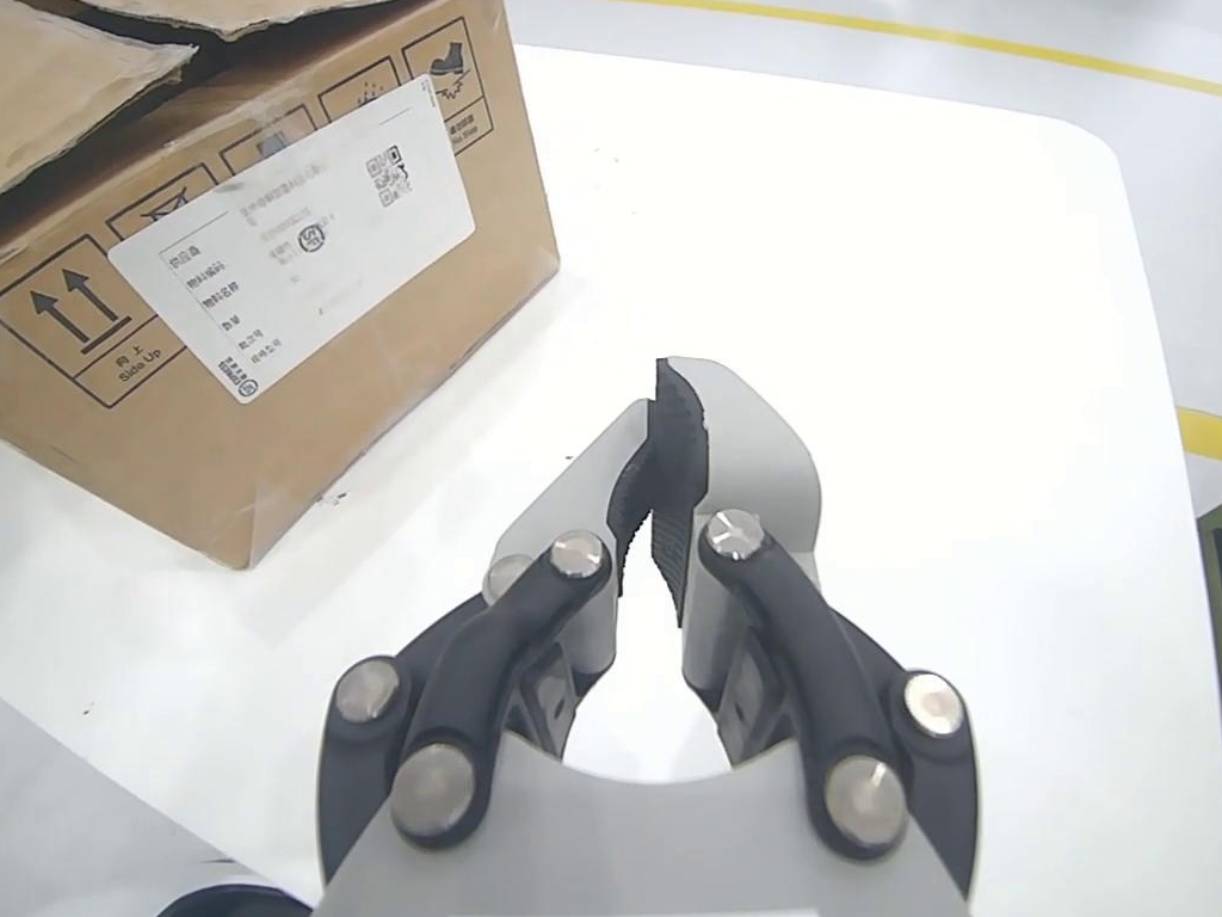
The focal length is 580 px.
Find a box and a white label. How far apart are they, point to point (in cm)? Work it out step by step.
Box: at (235, 190), depth: about 18.6 cm
White label: at (261, 269), depth: about 20.6 cm
Gap across the image: about 2.2 cm
Depth gap = 20.6 - 18.6 = 2.0 cm
Total distance = sqrt(gap across the image^2 + depth gap^2) = sqrt(2.2^2 + 2.0^2) = 3.0 cm
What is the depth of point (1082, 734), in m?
0.213
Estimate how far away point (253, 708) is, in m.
0.228
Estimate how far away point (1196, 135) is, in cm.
152.2
